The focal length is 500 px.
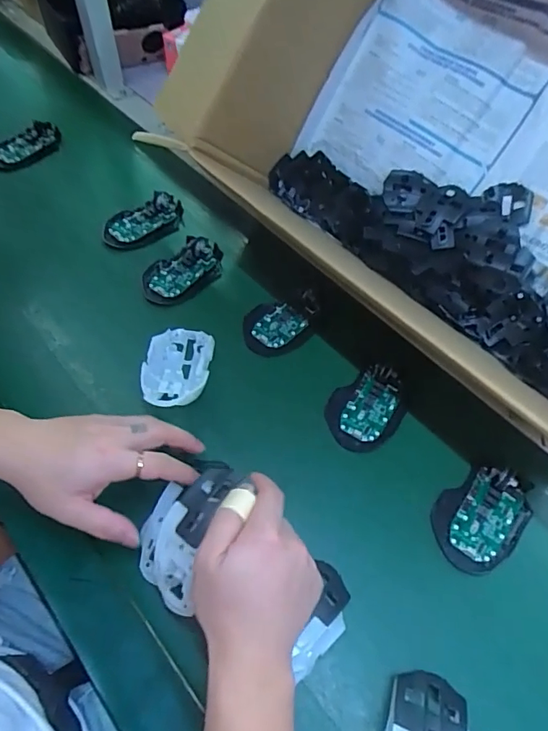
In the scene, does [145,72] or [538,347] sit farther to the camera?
[145,72]

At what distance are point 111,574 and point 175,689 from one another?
0.347ft

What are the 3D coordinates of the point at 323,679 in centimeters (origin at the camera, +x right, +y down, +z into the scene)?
(4.0, 25.2, 39.7)

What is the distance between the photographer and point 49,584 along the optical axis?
1.406ft

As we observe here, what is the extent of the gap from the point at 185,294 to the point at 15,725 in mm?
439

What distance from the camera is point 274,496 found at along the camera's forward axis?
0.383 meters

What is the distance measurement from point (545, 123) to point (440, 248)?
175 millimetres

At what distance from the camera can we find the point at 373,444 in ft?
1.674

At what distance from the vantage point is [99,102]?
865 millimetres

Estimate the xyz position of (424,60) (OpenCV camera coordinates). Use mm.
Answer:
(178, -359, 585)

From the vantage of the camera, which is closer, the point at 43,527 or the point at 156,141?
the point at 43,527

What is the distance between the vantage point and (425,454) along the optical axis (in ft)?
1.654

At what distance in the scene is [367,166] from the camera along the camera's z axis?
63.3 centimetres

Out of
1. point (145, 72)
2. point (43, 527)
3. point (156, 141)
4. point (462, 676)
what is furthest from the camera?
point (145, 72)

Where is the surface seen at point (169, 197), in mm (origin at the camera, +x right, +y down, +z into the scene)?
(-145, -233, 688)

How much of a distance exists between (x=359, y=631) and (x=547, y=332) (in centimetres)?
34.8

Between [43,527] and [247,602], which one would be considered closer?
[247,602]

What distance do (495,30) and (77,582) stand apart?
71.7 cm

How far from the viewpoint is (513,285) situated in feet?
1.756

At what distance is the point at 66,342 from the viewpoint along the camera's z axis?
0.596 metres

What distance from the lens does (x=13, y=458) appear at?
0.391m

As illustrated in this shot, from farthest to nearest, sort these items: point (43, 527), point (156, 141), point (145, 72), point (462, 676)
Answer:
point (145, 72), point (156, 141), point (43, 527), point (462, 676)

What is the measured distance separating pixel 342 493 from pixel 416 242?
0.997 ft
